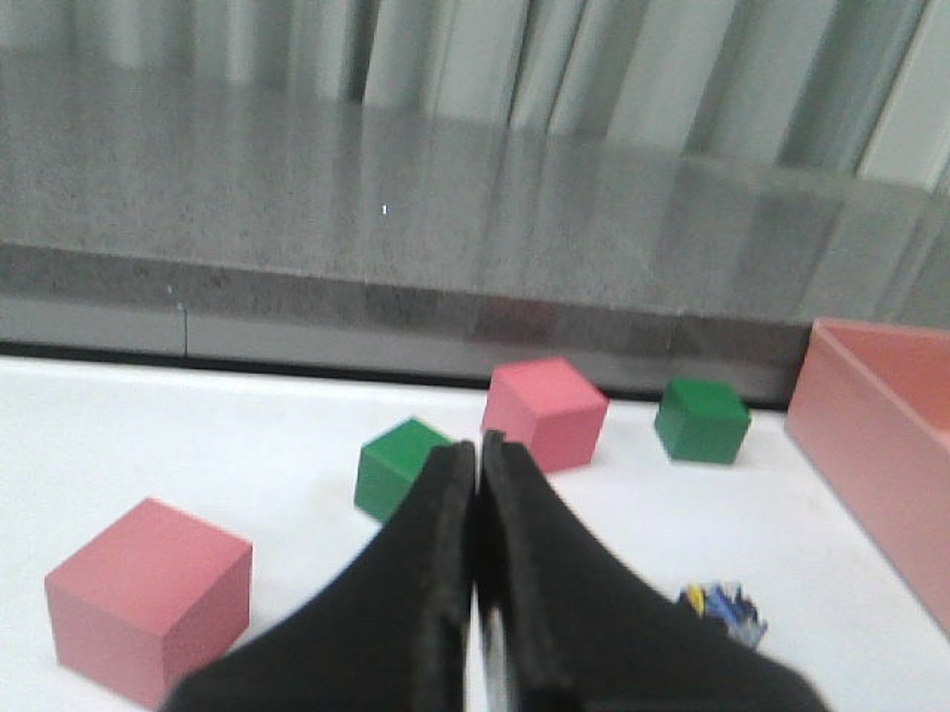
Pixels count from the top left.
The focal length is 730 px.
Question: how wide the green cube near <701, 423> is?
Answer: 2.7 inches

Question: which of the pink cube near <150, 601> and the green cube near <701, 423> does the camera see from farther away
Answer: the green cube

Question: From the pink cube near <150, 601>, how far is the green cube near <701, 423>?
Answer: 15.0 inches

